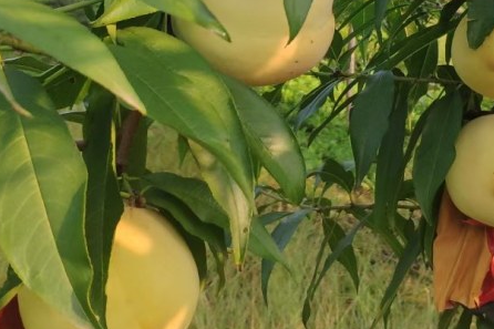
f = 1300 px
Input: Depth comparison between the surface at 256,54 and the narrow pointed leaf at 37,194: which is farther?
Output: the surface at 256,54
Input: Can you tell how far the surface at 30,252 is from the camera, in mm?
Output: ~504 mm
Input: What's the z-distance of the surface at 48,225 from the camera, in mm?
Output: ~507 mm
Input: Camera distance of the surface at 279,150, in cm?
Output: ~60.0 cm
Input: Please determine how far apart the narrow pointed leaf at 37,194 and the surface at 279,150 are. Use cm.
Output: ~12.8 cm
